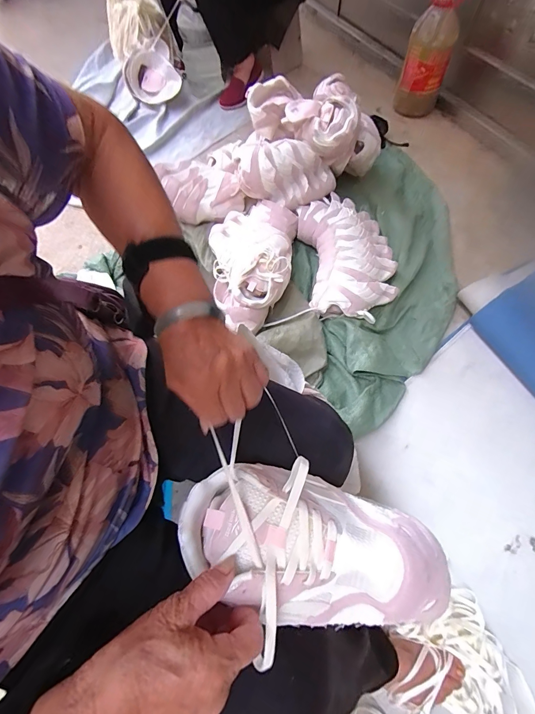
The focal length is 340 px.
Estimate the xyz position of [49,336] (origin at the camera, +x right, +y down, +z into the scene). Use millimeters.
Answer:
(-150, -14, 235)

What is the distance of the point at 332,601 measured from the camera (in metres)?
0.297

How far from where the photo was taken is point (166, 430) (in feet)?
1.196

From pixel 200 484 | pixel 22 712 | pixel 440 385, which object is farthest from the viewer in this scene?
pixel 440 385

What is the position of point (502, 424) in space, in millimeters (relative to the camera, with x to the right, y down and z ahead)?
(527, 151, 773)

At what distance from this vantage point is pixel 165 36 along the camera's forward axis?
1.400 meters

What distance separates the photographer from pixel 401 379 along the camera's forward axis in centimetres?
81.6

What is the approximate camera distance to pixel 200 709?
0.213 m

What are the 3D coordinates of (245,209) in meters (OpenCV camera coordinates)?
(-0.066, -0.432, 1.004)

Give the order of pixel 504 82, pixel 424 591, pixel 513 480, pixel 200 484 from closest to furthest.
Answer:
pixel 424 591
pixel 200 484
pixel 513 480
pixel 504 82

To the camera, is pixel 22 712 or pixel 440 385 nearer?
pixel 22 712

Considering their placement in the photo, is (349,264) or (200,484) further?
(349,264)

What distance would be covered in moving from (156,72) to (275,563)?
170.8 centimetres

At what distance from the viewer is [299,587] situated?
0.282 metres

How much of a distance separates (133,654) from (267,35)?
178.9 centimetres

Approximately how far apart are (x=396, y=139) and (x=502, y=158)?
357mm

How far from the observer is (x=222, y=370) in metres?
0.284

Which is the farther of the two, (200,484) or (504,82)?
(504,82)

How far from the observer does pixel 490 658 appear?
0.583 metres

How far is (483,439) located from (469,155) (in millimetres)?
988

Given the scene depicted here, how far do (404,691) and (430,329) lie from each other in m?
0.705

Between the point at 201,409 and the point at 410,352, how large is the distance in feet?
2.230

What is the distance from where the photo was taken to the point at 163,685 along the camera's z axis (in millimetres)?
210
